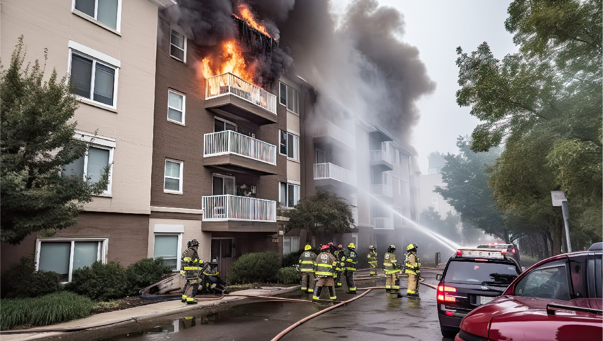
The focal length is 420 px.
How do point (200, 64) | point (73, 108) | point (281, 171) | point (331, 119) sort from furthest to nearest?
point (331, 119)
point (281, 171)
point (200, 64)
point (73, 108)

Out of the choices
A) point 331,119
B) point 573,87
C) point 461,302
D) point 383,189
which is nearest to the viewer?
point 461,302

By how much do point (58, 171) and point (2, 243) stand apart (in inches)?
111

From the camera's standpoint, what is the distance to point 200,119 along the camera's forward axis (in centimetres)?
1666

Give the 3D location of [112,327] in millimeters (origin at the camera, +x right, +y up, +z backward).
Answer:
(-3816, -3163, -8414)

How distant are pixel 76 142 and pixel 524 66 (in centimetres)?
1254

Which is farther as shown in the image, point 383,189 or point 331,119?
point 383,189

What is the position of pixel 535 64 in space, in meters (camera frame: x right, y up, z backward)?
(7.00, 3.16, -12.46)

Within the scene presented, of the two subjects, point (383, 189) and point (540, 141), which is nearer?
point (540, 141)

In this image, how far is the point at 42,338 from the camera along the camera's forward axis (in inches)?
283

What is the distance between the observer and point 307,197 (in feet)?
64.3

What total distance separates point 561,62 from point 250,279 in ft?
39.8

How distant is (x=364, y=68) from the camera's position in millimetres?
22359

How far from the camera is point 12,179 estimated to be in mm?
7359

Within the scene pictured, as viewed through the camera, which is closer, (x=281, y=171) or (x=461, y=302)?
(x=461, y=302)

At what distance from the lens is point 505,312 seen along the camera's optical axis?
306cm

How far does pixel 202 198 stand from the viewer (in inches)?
640

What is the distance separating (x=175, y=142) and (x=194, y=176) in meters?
1.51

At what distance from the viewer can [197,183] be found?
16172mm

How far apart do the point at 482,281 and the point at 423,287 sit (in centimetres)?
941

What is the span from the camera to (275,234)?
19.0 m

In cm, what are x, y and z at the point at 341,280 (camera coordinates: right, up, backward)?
(190, -518, -1970)

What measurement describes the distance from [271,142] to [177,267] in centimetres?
832
